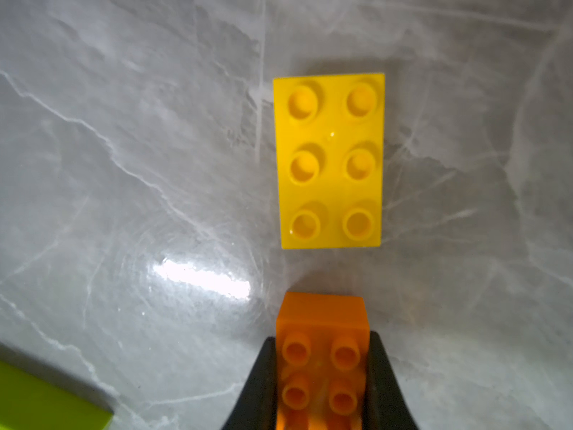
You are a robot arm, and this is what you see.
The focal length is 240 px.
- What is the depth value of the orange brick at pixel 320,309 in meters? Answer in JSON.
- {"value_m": 0.089}
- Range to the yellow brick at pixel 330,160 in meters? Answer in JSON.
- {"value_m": 0.070}
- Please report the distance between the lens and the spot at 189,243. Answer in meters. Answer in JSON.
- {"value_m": 0.101}
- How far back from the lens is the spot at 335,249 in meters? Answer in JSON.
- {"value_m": 0.096}
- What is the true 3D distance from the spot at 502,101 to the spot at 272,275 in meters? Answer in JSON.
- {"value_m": 0.105}
